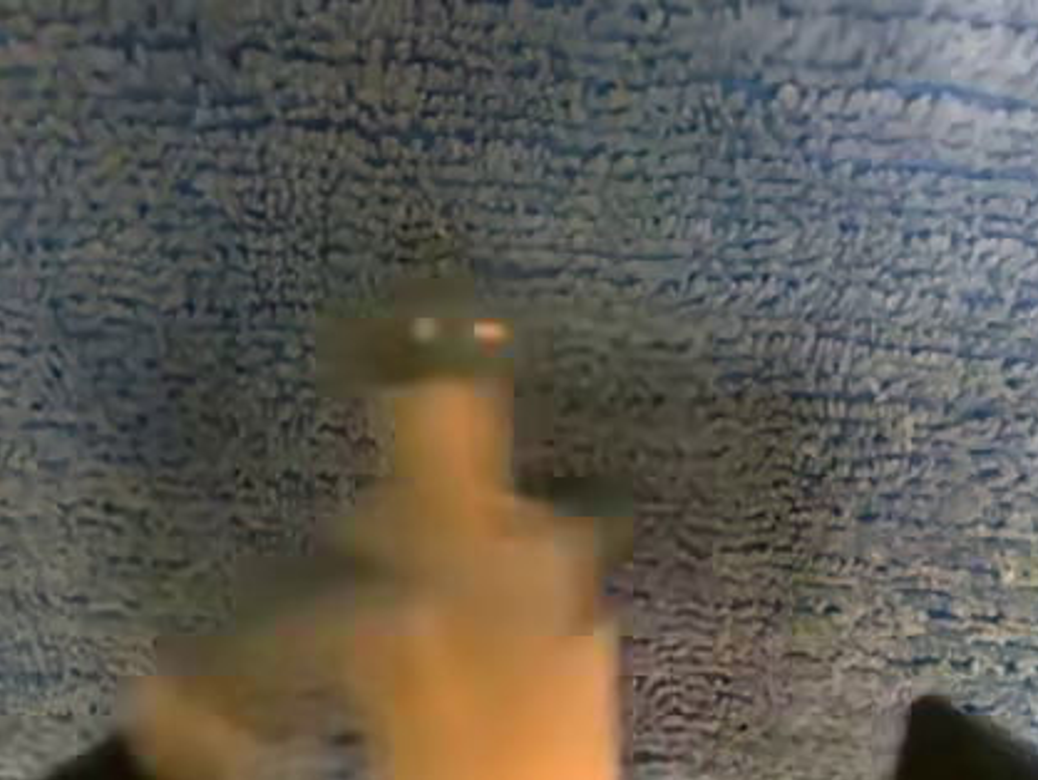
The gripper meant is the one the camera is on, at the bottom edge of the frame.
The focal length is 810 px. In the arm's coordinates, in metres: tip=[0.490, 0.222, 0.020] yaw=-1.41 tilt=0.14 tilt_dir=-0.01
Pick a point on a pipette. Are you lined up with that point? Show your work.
Pipette: pixel (445, 443)
Going straight down, the gripper lands at: (543, 662)
Offset right in the image: about -0.013 m
Offset up in the image: about 0.031 m
Image right, in the arm's axes = (cos(yaw), sin(yaw)) = (cos(-1.41), sin(-1.41)) = (0.160, -0.987)
Image up, in the arm's axes = (-sin(yaw), cos(yaw)) = (0.987, 0.160)
Move = offset right * image right + offset up * image up = -0.013 * (0.160, -0.987) + 0.031 * (0.987, 0.160) = (0.029, 0.018) m
New position = tip + move = (0.490, 0.222) + (0.029, 0.018) = (0.519, 0.240) m
Distance to move = sqrt(0.029^2 + 0.018^2) = 0.034 m
Lined up (within 0.02 m)? 0.034 >= 0.02, so no
